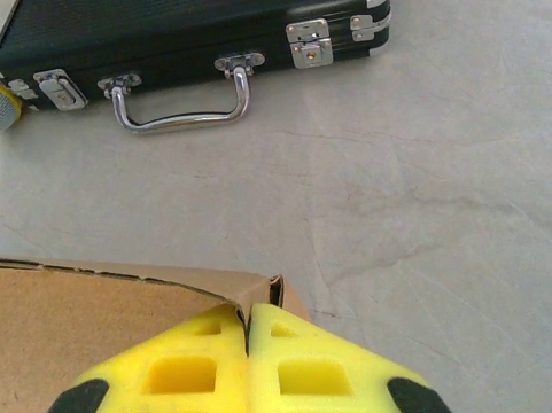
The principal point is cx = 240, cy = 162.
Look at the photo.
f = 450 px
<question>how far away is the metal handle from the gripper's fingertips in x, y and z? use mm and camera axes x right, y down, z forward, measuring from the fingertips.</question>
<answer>-41, -65, 234</answer>
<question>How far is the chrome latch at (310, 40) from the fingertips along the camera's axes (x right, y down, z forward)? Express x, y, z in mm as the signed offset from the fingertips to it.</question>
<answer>45, -115, 205</answer>
